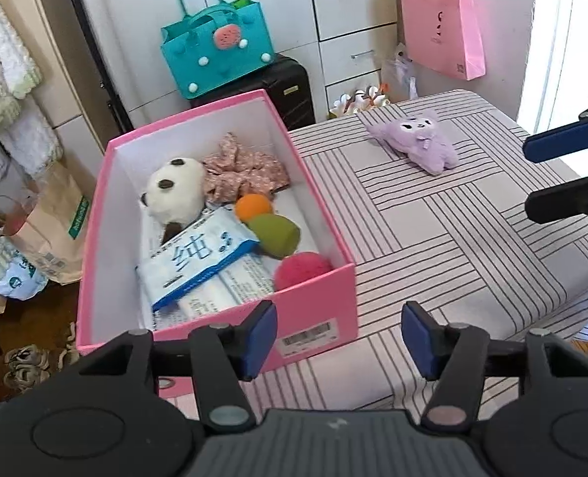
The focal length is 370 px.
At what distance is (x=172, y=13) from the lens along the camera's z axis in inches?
36.46

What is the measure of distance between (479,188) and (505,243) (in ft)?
0.29

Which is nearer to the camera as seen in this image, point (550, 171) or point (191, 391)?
point (191, 391)

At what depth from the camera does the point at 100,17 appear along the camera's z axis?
84.0cm

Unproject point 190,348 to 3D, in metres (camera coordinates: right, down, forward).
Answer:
(-0.029, 0.030, 0.096)

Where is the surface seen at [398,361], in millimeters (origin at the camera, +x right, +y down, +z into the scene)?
(85, 104, 289)

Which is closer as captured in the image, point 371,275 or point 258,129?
point 371,275

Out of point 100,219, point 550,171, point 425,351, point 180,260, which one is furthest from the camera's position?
point 550,171

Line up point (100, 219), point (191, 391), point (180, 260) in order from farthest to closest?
point (180, 260), point (100, 219), point (191, 391)

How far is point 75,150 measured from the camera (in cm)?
117.6

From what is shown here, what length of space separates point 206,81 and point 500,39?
0.83m

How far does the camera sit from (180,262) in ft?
1.18

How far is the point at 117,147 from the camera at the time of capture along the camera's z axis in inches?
16.23

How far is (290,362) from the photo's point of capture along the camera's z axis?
0.994 feet

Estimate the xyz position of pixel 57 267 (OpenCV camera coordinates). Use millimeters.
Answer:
(-777, 102, 1031)

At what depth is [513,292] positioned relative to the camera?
305 mm

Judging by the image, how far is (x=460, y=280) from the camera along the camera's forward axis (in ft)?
1.07

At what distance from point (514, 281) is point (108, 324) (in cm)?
37.0

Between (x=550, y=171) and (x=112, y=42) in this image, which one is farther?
(x=112, y=42)

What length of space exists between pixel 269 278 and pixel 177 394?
13.6 centimetres

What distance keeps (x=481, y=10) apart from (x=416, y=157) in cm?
75.7

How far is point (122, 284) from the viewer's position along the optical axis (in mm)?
333

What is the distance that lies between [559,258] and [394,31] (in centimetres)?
126.2
